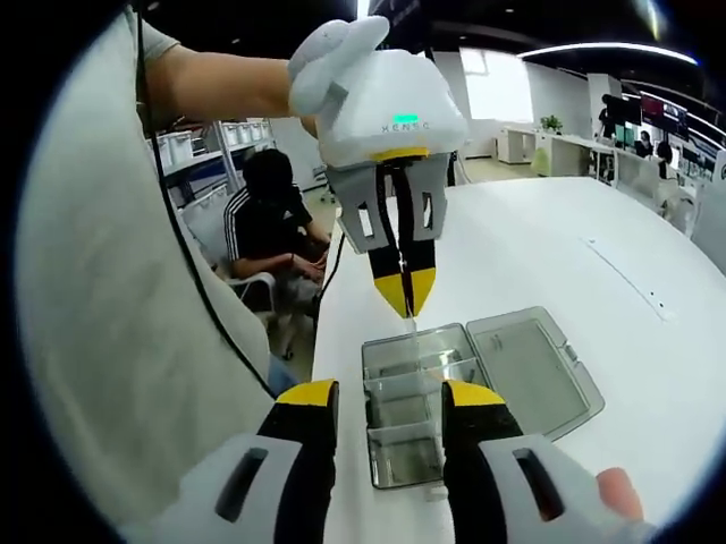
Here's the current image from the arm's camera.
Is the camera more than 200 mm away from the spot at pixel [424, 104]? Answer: no
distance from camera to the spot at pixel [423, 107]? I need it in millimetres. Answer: 76 mm
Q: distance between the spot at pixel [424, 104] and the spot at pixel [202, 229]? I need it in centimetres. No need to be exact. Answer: 114 cm
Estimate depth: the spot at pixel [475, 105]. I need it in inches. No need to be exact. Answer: 137 in
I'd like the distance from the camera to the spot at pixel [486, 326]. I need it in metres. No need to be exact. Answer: 0.26 m
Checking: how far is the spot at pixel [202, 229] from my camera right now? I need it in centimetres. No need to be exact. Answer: 84 cm
